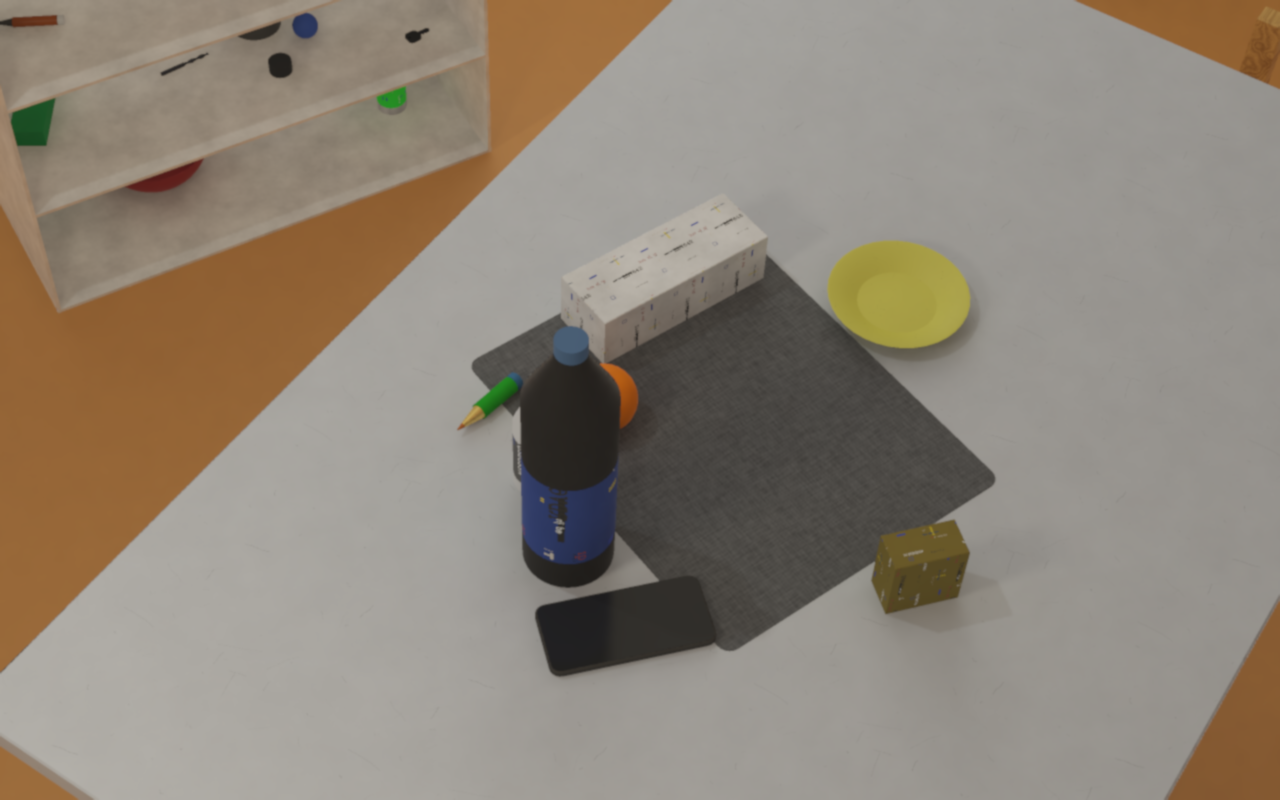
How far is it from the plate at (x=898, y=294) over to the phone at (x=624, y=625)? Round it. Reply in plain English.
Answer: Straight-line distance, the plate at (x=898, y=294) to the phone at (x=624, y=625): 0.5 m.
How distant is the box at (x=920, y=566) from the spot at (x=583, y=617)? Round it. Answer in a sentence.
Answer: The spot at (x=583, y=617) and the box at (x=920, y=566) sit about 0.3 m from each other.
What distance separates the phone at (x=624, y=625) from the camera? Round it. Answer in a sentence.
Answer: Seen from the camera, the phone at (x=624, y=625) lies at a depth of 2.0 m.
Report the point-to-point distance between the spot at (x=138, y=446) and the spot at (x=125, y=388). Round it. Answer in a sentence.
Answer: The segment joining the spot at (x=138, y=446) and the spot at (x=125, y=388) has a length of 0.1 m.
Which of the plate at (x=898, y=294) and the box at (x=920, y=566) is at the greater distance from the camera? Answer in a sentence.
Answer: Of the plate at (x=898, y=294) and the box at (x=920, y=566), the camera is farther from the plate.
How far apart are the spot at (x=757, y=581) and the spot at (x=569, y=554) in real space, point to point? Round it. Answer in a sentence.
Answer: The distance separating the spot at (x=757, y=581) and the spot at (x=569, y=554) is roughly 0.2 m.
